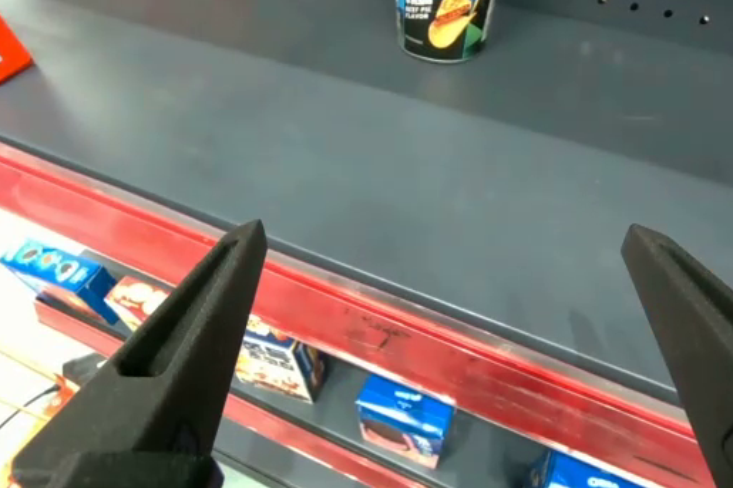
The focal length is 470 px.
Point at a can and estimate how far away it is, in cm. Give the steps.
Location: (443, 22)
Opposite edges: (399, 29), (487, 29)
Span in pixels = 487 - 399 = 88 px
Physical span ≈ 6.6 cm
Depth = focal length × physical span / span in pixels = 470 × 6.6 / 88 = 35.2 cm
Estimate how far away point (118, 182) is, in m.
0.272
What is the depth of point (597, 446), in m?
0.233
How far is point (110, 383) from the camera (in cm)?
7.3
